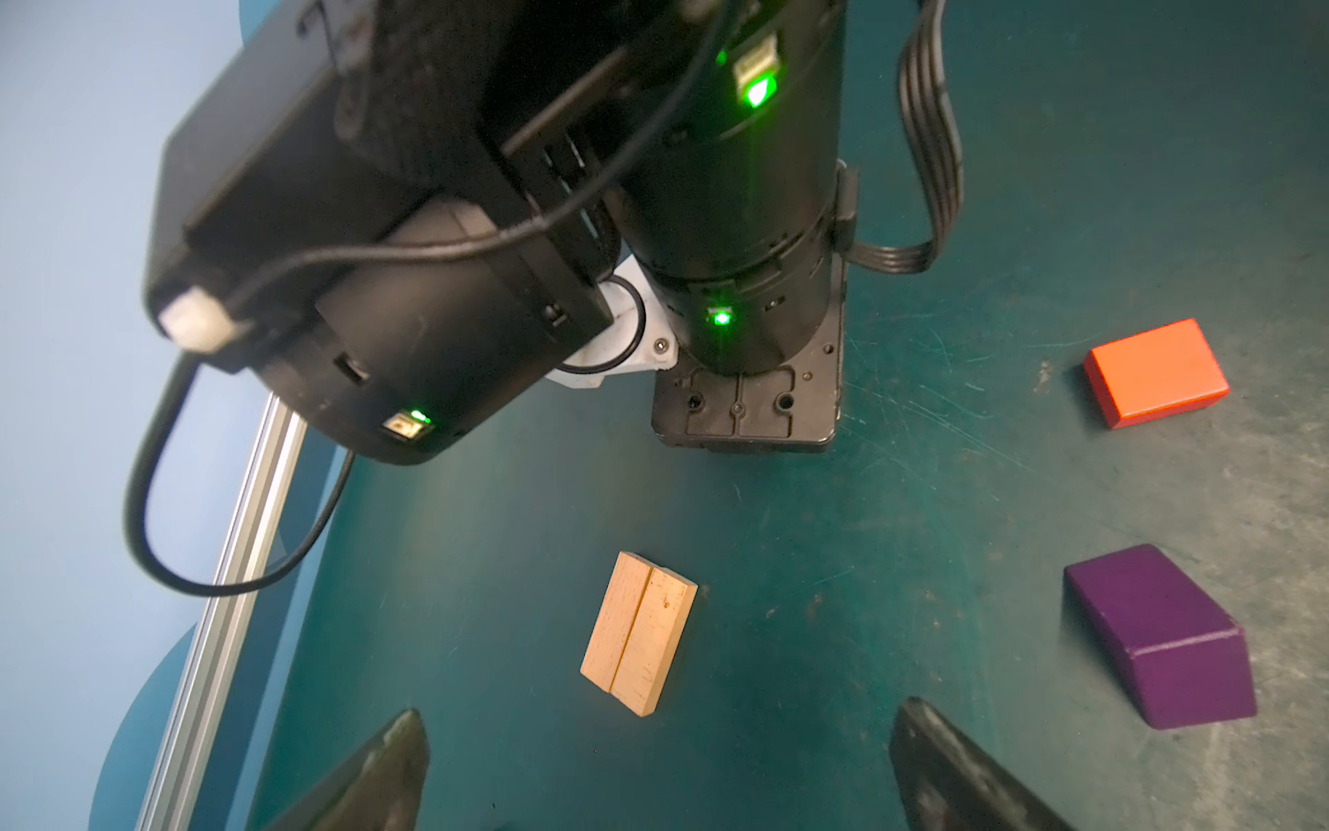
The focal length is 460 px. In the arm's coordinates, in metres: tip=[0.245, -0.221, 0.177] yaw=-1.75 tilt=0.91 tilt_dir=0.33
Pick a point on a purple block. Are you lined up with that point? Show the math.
Purple block: at (1174, 642)
Where the gripper would land if lowered straight down: (831, 656)
Gap right in the image ~ 0.118 m
Gap up in the image ~ 0.010 m
Image right, in the arm's axes = (cos(yaw), sin(yaw)) = (cos(-1.75), sin(-1.75)) = (-0.178, -0.984)
Image up, in the arm's axes = (-sin(yaw), cos(yaw)) = (0.984, -0.178)
Move = gap right * image right + gap up * image up = 0.118 * (-0.178, -0.984) + 0.010 * (0.984, -0.178) = (-0.011, -0.118) m
Target = tip + move = (0.245, -0.221) + (-0.011, -0.118) = (0.234, -0.339) m
Length of the move = sqrt((-0.011)**2 + (-0.118)**2) = 0.119 m
Lined up (within 0.02 m)? 0.119 >= 0.02, so no
